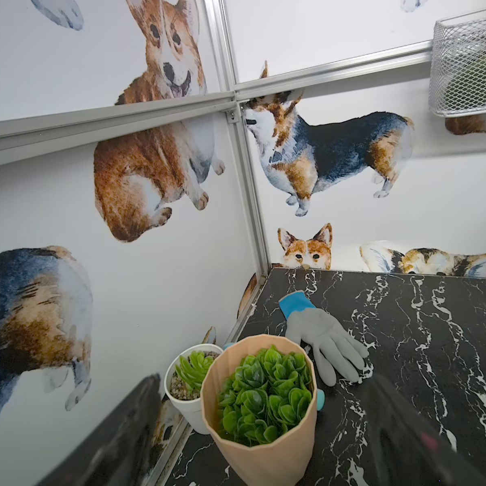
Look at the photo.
gripper approach distance the grey glove	25.8 cm.
fingertip line-up move for the plant pot at (x=274, y=463)	1.0 cm to the right / 22.7 cm down.
the grey glove side relative to gripper (left/right)	Right.
jaw tips to the plant pot at (x=274, y=463) forward along the tool axis	8.7 cm.
